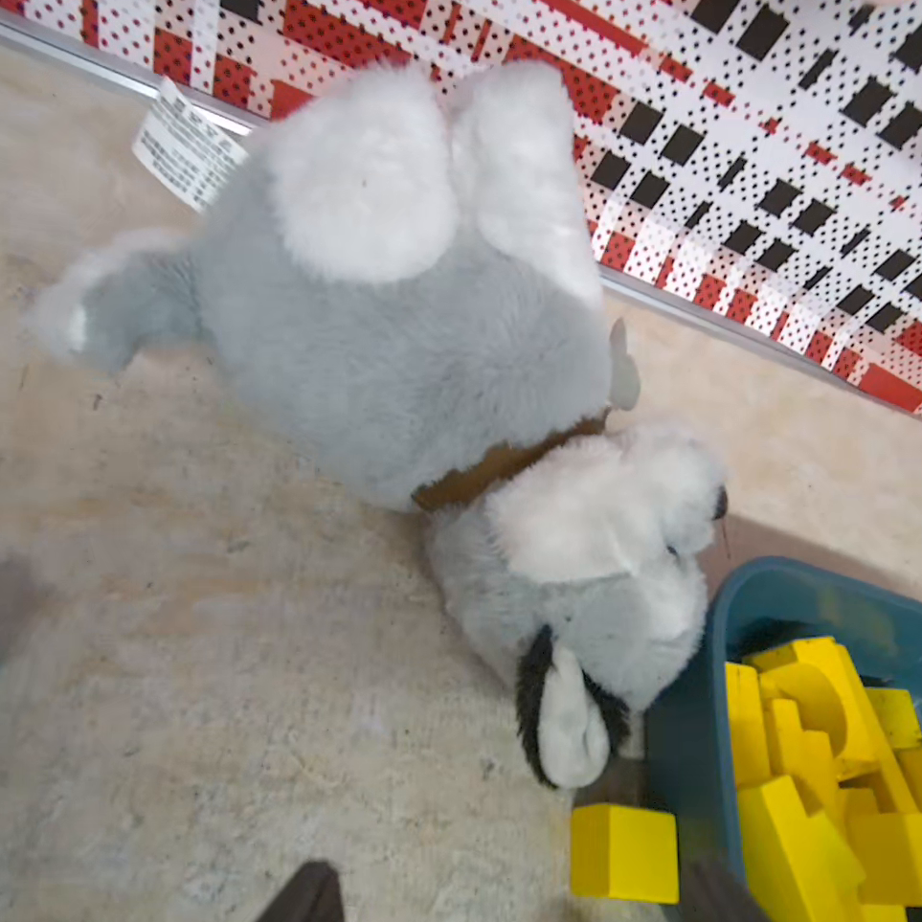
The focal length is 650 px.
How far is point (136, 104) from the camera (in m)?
0.322
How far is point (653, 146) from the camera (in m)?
0.407
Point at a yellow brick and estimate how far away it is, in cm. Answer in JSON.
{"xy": [622, 858], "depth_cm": 23.7}
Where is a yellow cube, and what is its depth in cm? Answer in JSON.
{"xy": [910, 846], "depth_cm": 24.3}
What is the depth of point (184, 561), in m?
0.243
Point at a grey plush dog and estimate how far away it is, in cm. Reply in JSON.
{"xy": [386, 280], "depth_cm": 20.7}
